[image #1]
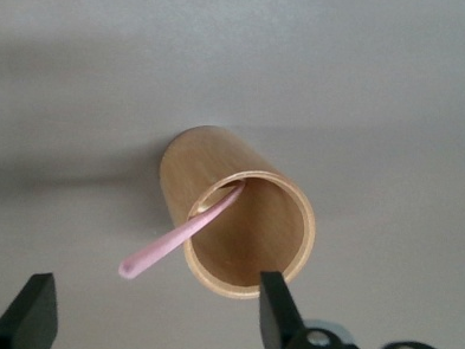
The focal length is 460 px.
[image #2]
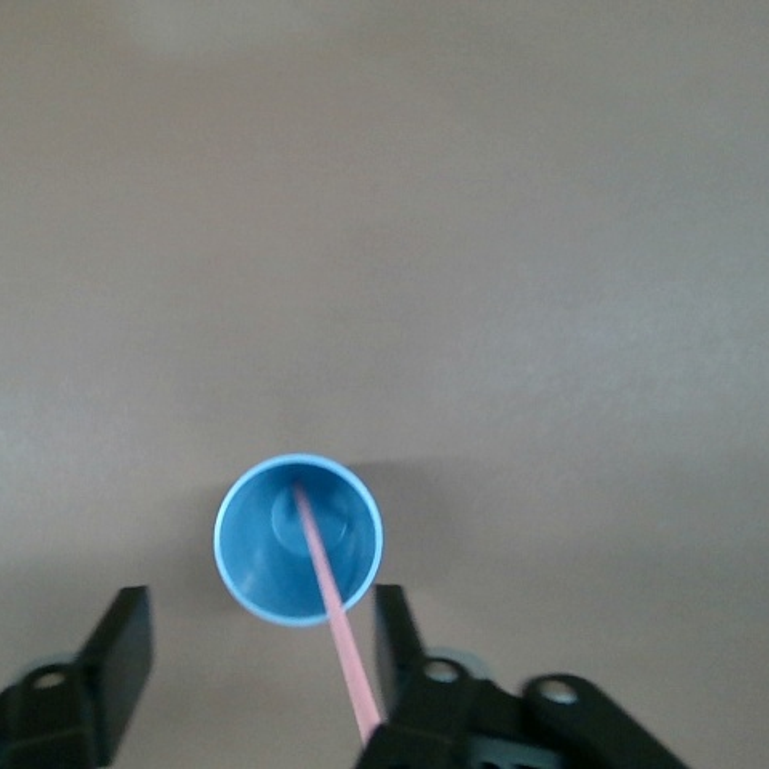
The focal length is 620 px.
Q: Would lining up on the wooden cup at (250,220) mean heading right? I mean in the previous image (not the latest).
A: Yep
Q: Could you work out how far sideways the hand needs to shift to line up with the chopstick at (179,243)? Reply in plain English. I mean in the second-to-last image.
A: I'd say 0.7 cm right.
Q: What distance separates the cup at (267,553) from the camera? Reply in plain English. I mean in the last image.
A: I'd estimate 35.2 cm.
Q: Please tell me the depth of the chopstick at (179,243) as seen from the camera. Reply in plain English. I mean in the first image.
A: That's 22.9 cm.
